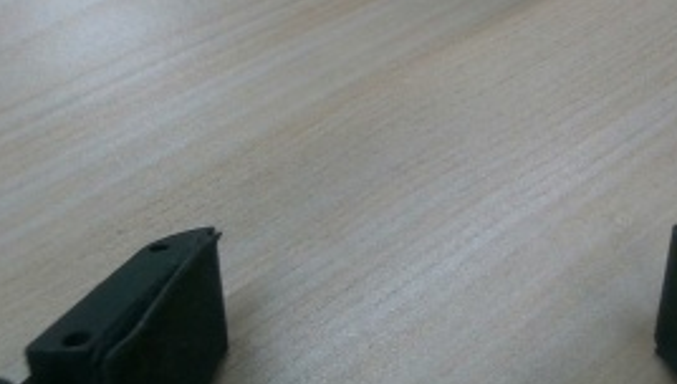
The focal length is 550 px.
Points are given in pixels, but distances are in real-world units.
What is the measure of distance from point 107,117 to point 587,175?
0.11m

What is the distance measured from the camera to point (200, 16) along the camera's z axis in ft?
0.50

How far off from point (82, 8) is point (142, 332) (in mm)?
118

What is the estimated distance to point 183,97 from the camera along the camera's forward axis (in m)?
0.14

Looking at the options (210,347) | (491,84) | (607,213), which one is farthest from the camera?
(491,84)

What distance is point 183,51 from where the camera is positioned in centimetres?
14.5

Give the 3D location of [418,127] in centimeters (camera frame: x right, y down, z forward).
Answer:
(1.9, -1.5, 12.7)

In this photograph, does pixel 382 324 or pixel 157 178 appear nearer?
pixel 382 324

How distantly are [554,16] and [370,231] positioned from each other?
0.262 feet

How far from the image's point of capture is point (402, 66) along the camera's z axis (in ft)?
0.45

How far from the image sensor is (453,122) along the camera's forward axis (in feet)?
0.41

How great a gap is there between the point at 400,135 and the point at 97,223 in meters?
0.07

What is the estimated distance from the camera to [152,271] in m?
0.08

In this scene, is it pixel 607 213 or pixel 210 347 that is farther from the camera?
pixel 607 213

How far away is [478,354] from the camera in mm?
99

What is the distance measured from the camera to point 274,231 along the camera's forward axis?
116 mm

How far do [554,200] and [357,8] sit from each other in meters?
0.07

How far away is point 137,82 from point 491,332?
10.2 centimetres

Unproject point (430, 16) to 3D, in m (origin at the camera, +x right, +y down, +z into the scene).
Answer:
(0.025, -0.046, 0.145)

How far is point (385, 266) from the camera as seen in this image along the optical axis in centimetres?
10.9

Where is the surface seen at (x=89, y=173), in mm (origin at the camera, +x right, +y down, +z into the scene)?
(-54, -4, 128)

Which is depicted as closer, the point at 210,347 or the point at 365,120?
the point at 210,347

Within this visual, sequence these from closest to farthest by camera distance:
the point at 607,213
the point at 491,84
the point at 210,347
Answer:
the point at 210,347 → the point at 607,213 → the point at 491,84
